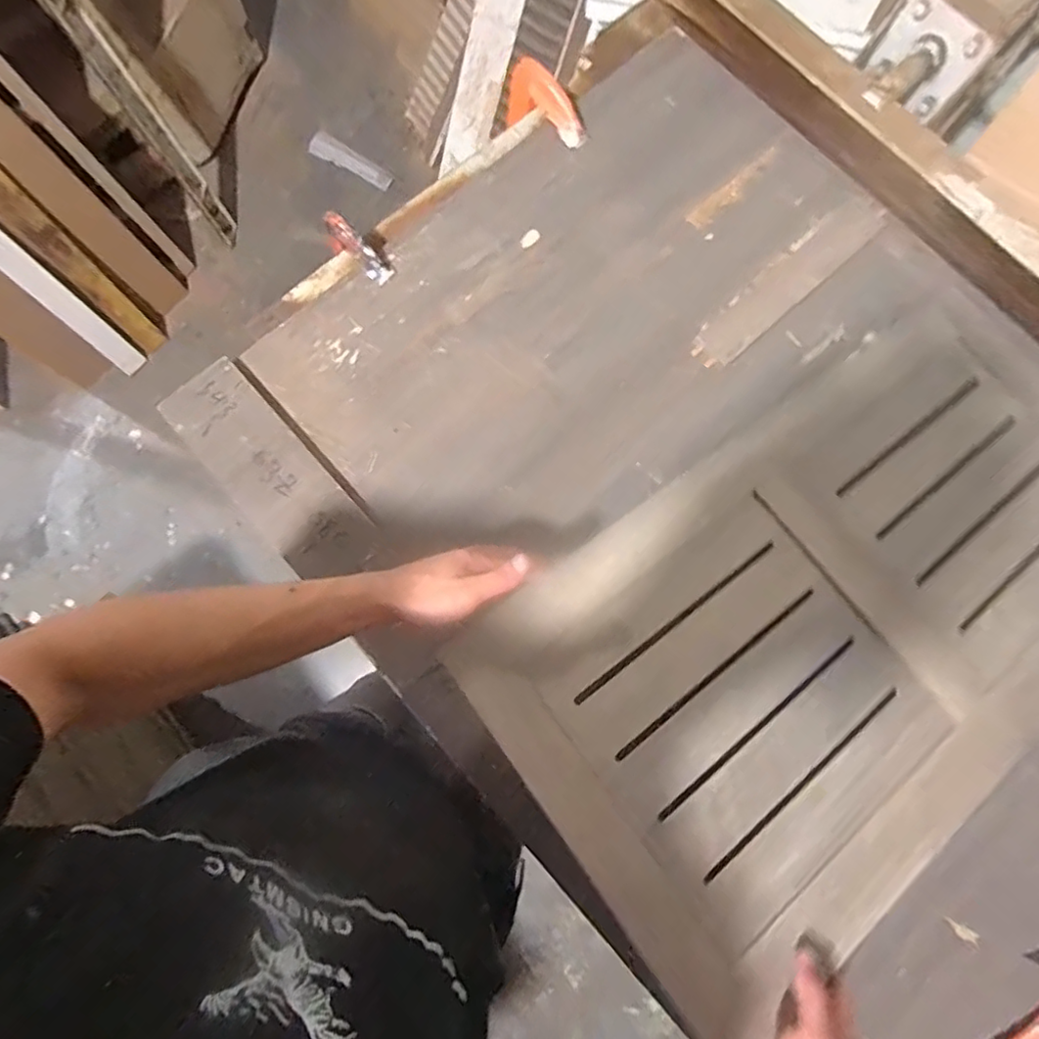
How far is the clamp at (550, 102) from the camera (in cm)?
76.3
